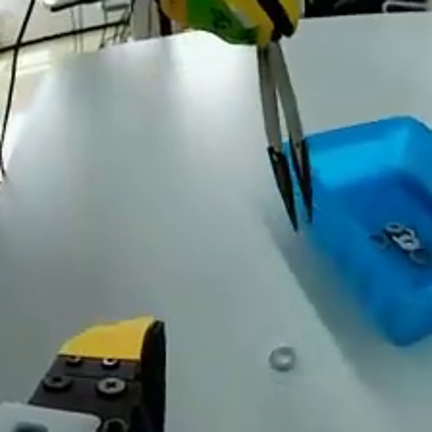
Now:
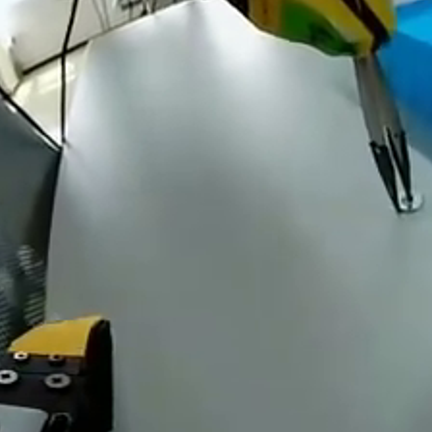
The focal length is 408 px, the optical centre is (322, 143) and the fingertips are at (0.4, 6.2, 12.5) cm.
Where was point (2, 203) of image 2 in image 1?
out of view
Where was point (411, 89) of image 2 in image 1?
[321, 232]
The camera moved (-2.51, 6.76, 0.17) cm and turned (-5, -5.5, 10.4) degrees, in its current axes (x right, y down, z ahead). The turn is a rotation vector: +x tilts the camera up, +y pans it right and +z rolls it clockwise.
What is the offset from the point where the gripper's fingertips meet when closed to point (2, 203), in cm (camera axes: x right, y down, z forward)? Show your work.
Same point in image 1: out of view, so can't triangulate
Estimated depth: about 23.2 cm
Right of the camera: about -23.7 cm
Down from the camera: about 4.4 cm
Offset = (right, down, depth) - fingertips = (-23.7, 4.4, 23.2) - (0.4, 6.2, 12.5) = (-24.1, -1.8, 10.7) cm
Would closing now pinch that exact spot? no
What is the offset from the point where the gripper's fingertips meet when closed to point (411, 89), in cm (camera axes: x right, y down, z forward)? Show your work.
Same point in image 1: (321, 232)
Lens distortion: small
Without the rotation = (321, 232) rotated by (5, 5.5, -10.4) degrees = (373, 191)
Shift in y = 191 - 89 = 102 px
Pixels from centre = 191 - 143 = 48 px
Depth = (focal length * move down - pixels from centre * move ahead) / shift = (408 * 6.76 - 48 * 0.17) / 102 = (2758.08 - 8.16) / 102 = 2749.92 / 102 = 27.0 cm
Right of the camera: about 6.0 cm
Down from the camera: about -3.7 cm
Offset = (right, down, depth) - fingertips = (6.0, -3.7, 27.0) - (0.4, 6.2, 12.5) = (5.6, -9.9, 14.5) cm
Would closing now pinch that exact spot? no
